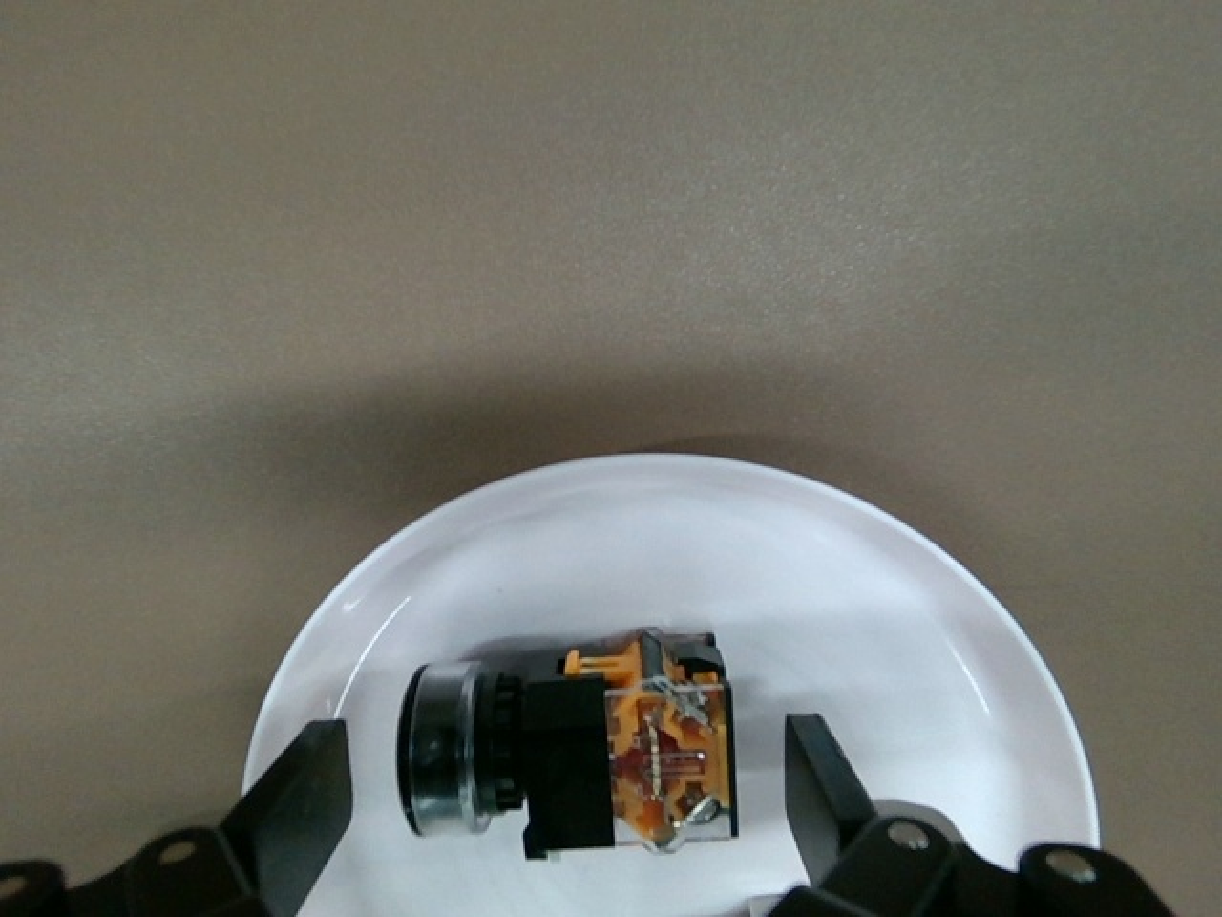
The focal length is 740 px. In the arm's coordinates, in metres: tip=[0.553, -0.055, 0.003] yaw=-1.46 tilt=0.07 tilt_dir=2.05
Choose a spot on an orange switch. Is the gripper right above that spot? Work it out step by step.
Orange switch: pixel (573, 747)
Where the gripper would land: (566, 730)
Error right in the image ≈ 0.004 m
Error up in the image ≈ 0.006 m, ignoring height (the point only appears below the landing spot because of the viewpoint)
Image right, in the arm's axes = (cos(yaw), sin(yaw)) = (cos(-1.46), sin(-1.46)) = (0.111, -0.994)
Image up, in the arm's axes = (-sin(yaw), cos(yaw)) = (0.994, 0.111)
Move = error right × image right + error up × image up = 0.004 × (0.111, -0.994) + 0.006 × (0.994, 0.111) = (0.006, -0.003) m
Target = tip + move = (0.553, -0.055) + (0.006, -0.003) = (0.559, -0.058) m
Distance to move = √(0.006² + (-0.003)²) = 0.007 m
Lined up (within 0.02 m)? 0.007 < 0.02, so yes
